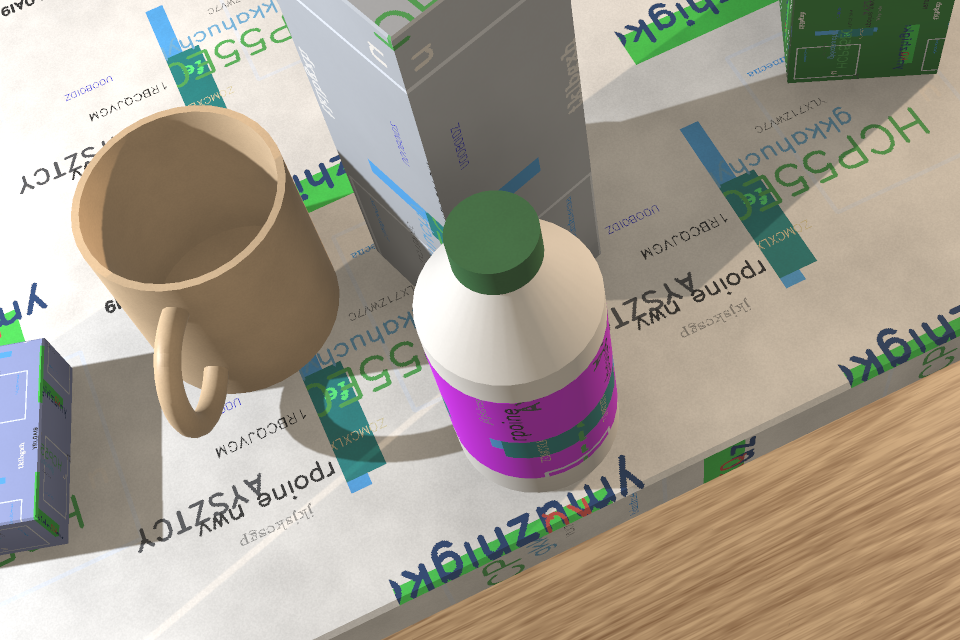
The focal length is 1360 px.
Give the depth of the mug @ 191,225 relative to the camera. approximately 22.8 inches
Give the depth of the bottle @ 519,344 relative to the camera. approximately 16.9 inches
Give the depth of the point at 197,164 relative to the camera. approximately 21.6 inches
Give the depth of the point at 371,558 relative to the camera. approximately 20.3 inches
